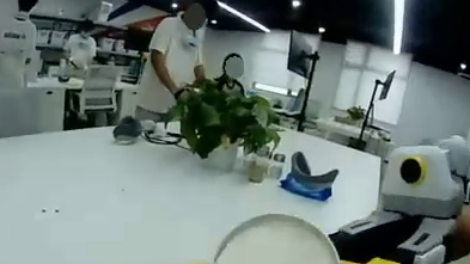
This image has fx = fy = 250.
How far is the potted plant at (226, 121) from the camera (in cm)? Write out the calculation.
Physical span ≈ 28.4 cm
Endpoints: (193, 151), (256, 96)
Span in pixels = √((256 − 193)² + (151 − 96)²) = 84 px
Depth = focal length × physical span / span in pixels = 250 × 28.4 / 84 = 84.5 cm
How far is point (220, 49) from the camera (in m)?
6.395
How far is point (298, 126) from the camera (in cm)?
239.5
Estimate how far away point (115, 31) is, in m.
4.299
